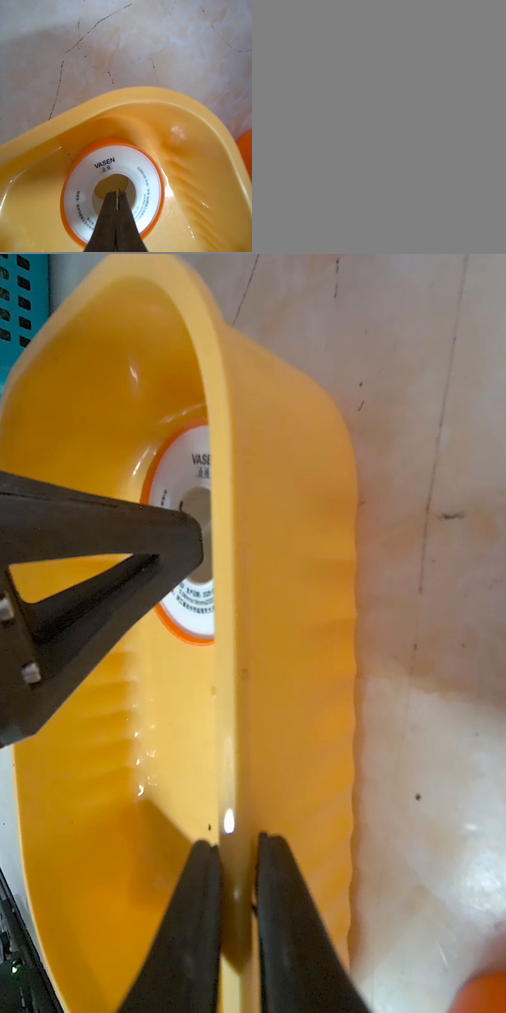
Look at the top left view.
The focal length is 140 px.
<question>What depth does the camera see the sealing tape near (146, 187) at? No need to be exact. Tell me briefly.</question>
<answer>It's 99 millimetres away.</answer>
<question>What is the depth value of the surface at (190, 33)? No need to be exact. Tell me briefly.</question>
<answer>It's roughly 122 millimetres from the lens.</answer>
<question>From where this photo was taken, how far away is the surface at (239, 69)? No need to be exact. Tell me briefly.</question>
<answer>138 millimetres or so.</answer>
<question>Could you tell me how far apart the surface at (108, 25) and the sealing tape near (146, 187) really are? No need to be exact. Tell me briefly.</question>
<answer>It's about 115 millimetres.</answer>
<question>Can you measure the surface at (190, 33) to the surface at (249, 19)? No need to be exact. Tell me briefly.</question>
<answer>The distance is about 61 millimetres.</answer>
<question>does the surface at (219, 12) exceed 100 millimetres in distance from the camera</question>
<answer>yes</answer>
